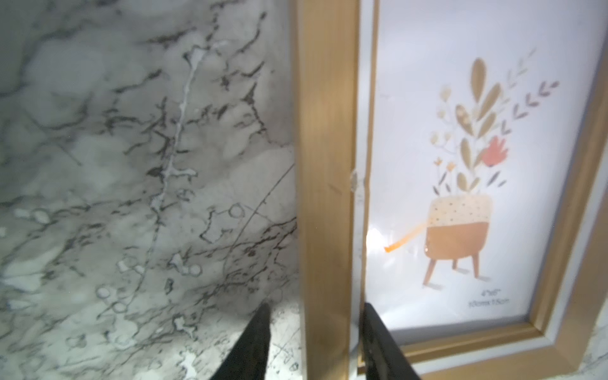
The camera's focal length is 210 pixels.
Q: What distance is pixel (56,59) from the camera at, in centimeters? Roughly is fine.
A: 6
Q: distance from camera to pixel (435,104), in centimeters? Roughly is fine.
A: 8
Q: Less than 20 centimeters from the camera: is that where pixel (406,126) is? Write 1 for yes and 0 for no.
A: 1
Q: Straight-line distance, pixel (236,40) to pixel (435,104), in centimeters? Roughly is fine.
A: 7
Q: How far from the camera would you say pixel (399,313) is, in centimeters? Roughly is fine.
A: 11
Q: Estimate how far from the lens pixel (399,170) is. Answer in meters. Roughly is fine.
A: 0.09
